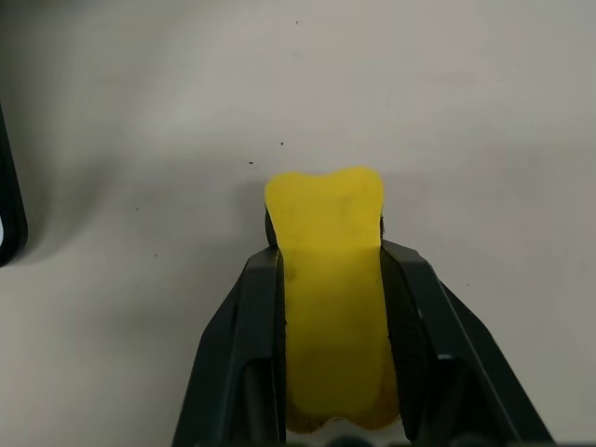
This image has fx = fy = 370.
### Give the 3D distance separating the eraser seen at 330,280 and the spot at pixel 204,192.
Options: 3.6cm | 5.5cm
5.5cm

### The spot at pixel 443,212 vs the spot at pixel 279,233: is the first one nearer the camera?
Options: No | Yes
No

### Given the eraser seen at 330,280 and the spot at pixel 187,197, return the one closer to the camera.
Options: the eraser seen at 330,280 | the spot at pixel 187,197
the eraser seen at 330,280

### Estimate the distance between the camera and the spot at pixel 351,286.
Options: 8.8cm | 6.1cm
8.8cm

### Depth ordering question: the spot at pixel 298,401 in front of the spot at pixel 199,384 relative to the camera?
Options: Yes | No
No

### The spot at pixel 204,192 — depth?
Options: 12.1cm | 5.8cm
12.1cm

